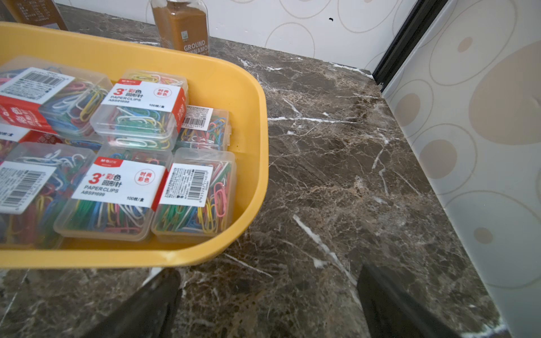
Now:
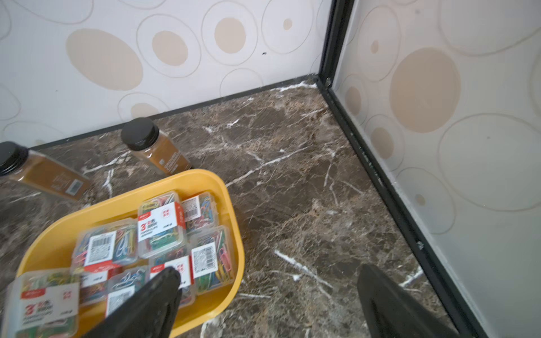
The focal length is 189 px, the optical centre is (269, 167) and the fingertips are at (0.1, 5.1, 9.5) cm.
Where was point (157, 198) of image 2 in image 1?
[159, 75]
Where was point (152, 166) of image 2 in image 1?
[166, 41]
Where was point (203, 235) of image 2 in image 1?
[196, 159]
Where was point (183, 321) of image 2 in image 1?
[112, 249]
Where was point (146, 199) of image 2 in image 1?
[143, 71]
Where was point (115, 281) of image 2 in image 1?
[30, 153]
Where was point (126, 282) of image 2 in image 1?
[47, 160]
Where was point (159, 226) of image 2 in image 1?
[144, 102]
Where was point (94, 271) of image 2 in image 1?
[4, 116]
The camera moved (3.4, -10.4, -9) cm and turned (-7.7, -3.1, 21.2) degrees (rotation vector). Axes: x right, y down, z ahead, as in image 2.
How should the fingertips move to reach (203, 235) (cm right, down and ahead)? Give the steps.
In image 1: (196, 159)
Lens distortion: small
With the camera's turn undone = (196, 159) rotated by (7.7, 3.1, -21.2) degrees = (204, 159)
Disparity in y = 159 - 235 = -76 px
Pixels from centre = 159 - 167 = -8 px
Depth = (focal length * move down - pixels from centre * move ahead) / disparity = (189 * (-10.4) - (-8) * (-9)) / (-76) = (-1965.6 - 72) / (-76) = -2037.6 / (-76) = 26.8 cm
Right of the camera ≈ -9.5 cm
Down from the camera ≈ 9.0 cm
From the fingertips = (right, down, depth) - fingertips = (-9.5, 9.0, 26.8) - (0.1, 5.1, 9.5) = (-9.6, 3.9, 17.3) cm
Would closing now pinch that exact spot? no
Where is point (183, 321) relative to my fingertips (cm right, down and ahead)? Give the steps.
In image 1: (112, 249)
Lens distortion: small, but non-square pixels can throw off triangulation
Estimated depth ≈ 20.4 cm
Right of the camera ≈ -9.4 cm
Down from the camera ≈ 15.5 cm
From the fingertips = (right, down, depth) - fingertips = (-9.4, 15.5, 20.4) - (0.1, 5.1, 9.5) = (-9.5, 10.4, 10.9) cm
Would closing now pinch that exact spot? no
